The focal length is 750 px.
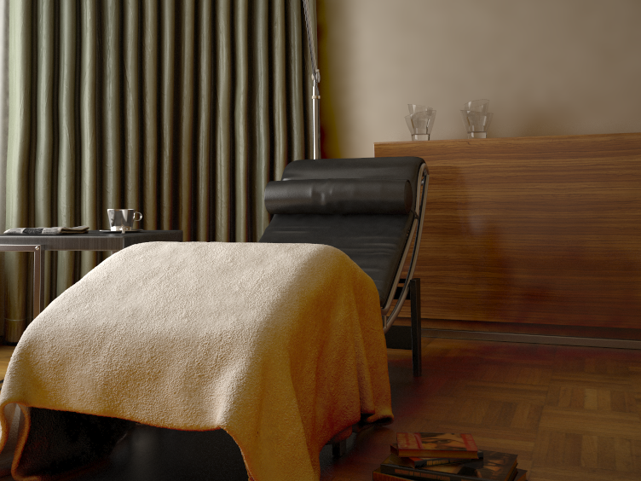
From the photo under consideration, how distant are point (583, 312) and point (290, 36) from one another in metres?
1.93

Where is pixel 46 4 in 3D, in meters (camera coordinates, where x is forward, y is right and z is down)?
(3.25, -1.23, -1.05)

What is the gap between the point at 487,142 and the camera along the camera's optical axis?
11.1 feet

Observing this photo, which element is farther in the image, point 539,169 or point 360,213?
point 539,169

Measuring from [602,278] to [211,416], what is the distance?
2261 millimetres

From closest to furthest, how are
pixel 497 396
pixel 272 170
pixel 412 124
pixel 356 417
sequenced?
pixel 356 417 < pixel 497 396 < pixel 412 124 < pixel 272 170

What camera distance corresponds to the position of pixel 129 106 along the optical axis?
3.45 m

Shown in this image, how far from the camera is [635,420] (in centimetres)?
223

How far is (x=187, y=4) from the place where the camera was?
141 inches

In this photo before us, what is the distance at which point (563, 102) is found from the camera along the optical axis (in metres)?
3.67

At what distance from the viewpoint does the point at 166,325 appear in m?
1.60

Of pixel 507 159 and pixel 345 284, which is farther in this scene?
pixel 507 159

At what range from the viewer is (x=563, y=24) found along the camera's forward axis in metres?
3.65

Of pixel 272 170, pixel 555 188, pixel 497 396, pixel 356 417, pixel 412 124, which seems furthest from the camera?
pixel 272 170

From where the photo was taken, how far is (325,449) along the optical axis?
1.97 metres

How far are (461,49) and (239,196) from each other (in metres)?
1.37

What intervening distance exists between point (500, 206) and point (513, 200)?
6 cm

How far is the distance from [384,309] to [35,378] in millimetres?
1128

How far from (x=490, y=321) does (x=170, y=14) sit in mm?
2067

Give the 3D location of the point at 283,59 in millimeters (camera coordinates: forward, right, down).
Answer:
(3773, -189, -924)

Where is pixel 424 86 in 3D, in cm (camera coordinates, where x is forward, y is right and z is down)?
(390, 55, -80)

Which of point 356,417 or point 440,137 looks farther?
point 440,137

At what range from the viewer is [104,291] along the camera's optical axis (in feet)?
5.82
